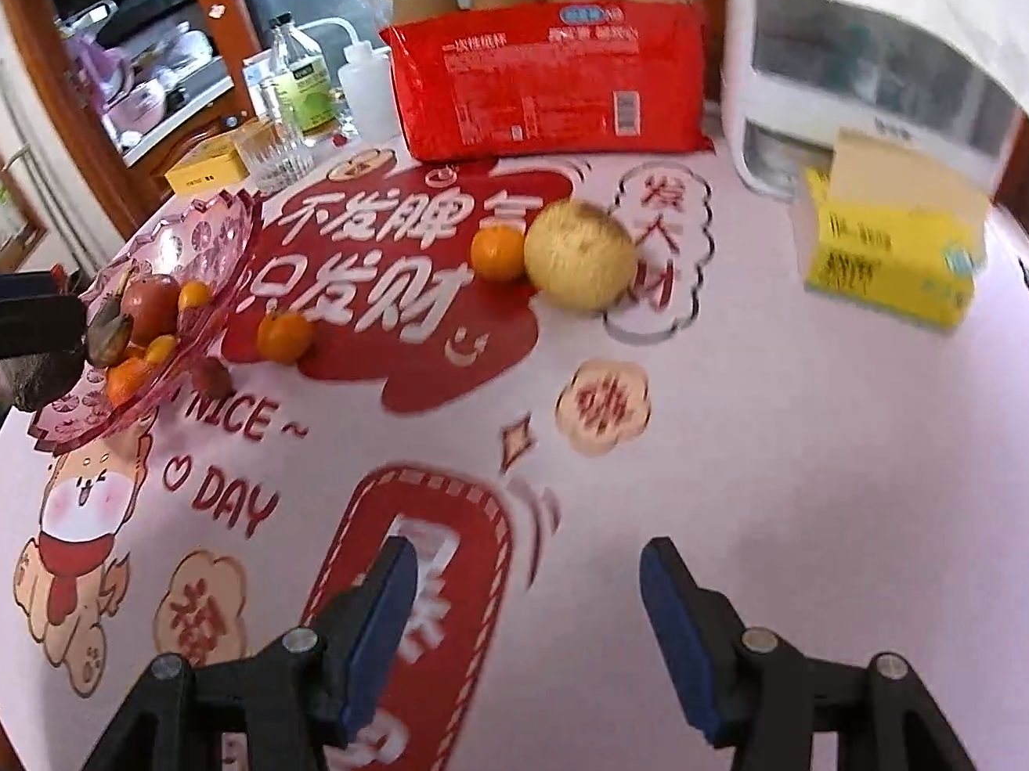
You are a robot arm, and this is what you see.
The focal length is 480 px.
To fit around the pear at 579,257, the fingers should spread seven centimetres.
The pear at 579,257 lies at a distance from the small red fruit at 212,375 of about twenty-six centimetres.
